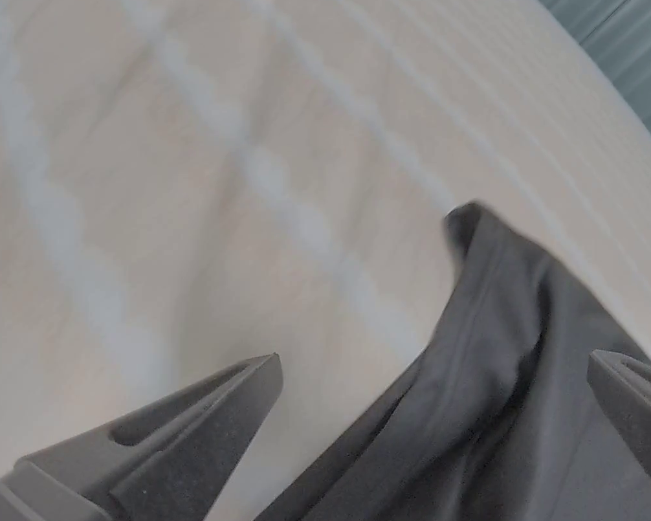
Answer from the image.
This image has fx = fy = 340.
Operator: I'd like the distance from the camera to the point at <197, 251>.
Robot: 11.6 centimeters
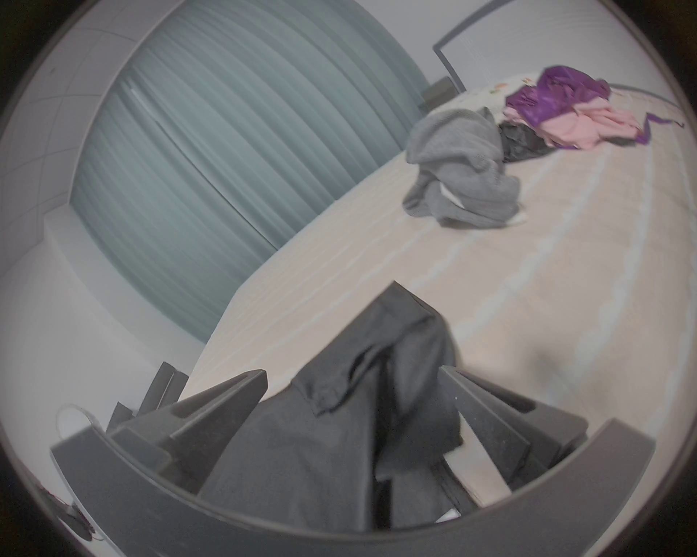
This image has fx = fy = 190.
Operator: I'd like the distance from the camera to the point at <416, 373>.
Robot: 11.7 centimeters
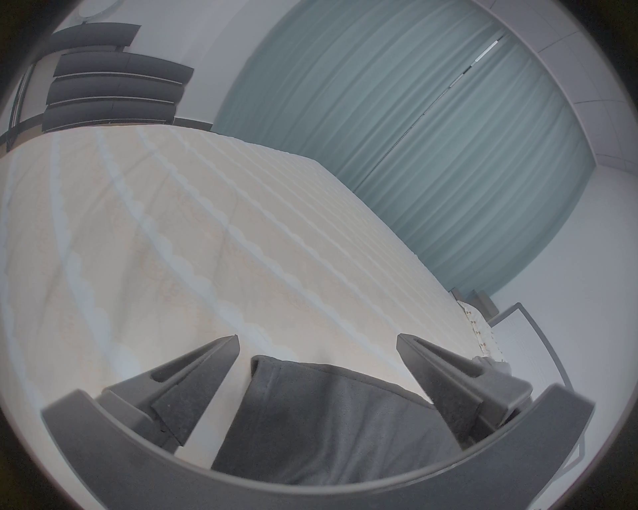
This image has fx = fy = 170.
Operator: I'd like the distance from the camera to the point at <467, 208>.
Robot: 106.0 centimeters
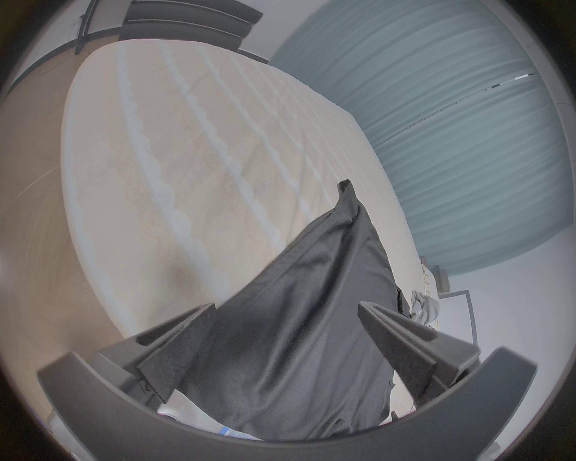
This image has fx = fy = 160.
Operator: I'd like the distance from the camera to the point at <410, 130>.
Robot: 98.4 centimeters
